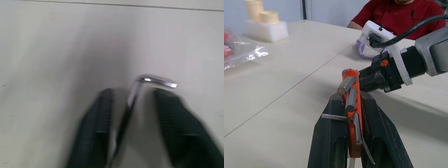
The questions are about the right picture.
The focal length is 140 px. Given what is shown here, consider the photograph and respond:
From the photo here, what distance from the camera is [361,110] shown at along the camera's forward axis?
0.238ft

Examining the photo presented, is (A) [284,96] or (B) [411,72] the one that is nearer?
(B) [411,72]

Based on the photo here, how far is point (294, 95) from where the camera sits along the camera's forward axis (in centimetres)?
24.7

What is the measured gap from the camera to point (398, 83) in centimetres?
19.8

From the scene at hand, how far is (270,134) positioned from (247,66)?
0.207 m

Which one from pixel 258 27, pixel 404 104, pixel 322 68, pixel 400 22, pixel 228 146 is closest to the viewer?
pixel 228 146

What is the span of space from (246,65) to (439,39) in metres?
0.369

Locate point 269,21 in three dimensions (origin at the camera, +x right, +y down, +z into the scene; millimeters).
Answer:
(-211, -198, 431)

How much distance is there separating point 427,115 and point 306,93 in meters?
0.210

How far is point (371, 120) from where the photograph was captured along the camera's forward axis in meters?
0.064

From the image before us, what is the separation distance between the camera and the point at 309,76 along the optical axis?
0.980 feet

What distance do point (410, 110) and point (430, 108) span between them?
1.58 inches

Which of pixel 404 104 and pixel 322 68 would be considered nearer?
pixel 404 104

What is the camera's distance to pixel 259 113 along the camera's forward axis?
0.210 meters

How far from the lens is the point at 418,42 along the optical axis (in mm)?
180

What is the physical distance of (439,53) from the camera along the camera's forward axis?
167 mm

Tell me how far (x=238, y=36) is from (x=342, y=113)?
375 millimetres

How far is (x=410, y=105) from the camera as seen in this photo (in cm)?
24.0

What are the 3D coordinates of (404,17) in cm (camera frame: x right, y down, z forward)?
(41.7, -40.8, 83.4)

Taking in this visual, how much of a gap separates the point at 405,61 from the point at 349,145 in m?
0.163

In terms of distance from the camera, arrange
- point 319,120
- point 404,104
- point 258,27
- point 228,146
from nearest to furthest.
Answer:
point 319,120 → point 228,146 → point 404,104 → point 258,27

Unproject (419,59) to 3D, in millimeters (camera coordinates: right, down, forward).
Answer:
(111, -33, 182)

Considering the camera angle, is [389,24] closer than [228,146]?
No
